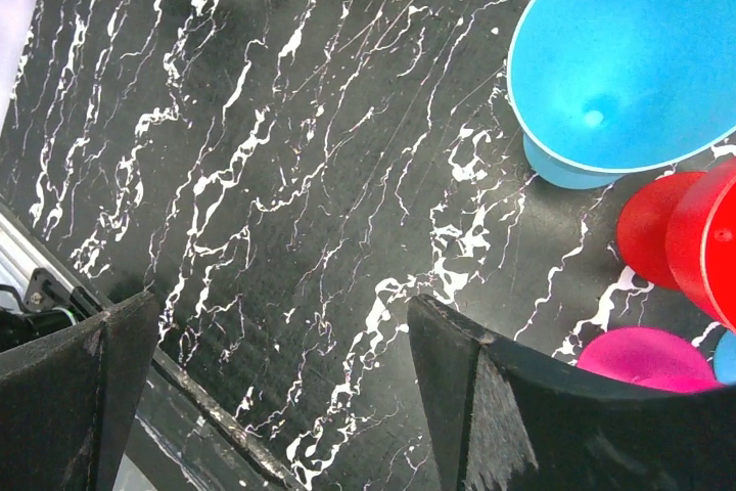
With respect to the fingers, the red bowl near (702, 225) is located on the right.
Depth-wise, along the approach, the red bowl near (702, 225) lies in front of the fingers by 0.015m.
